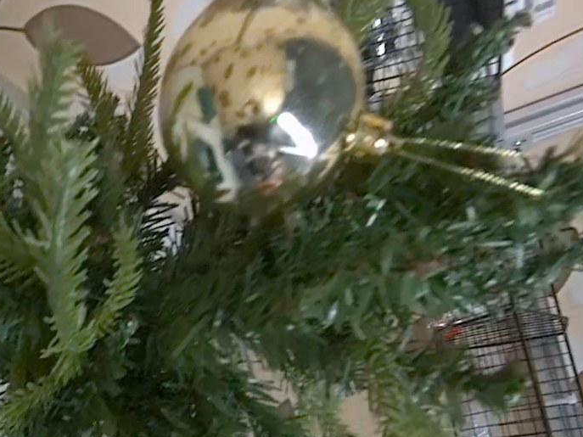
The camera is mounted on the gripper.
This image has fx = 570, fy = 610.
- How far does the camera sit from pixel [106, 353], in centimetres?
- 20.5 centimetres
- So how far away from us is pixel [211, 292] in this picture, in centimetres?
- 20.0 centimetres
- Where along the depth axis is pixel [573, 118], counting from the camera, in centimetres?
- 85.3 centimetres
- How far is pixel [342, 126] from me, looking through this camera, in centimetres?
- 17.7 centimetres
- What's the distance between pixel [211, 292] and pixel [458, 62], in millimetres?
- 117 millimetres
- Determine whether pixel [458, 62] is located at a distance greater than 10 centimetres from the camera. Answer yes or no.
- yes
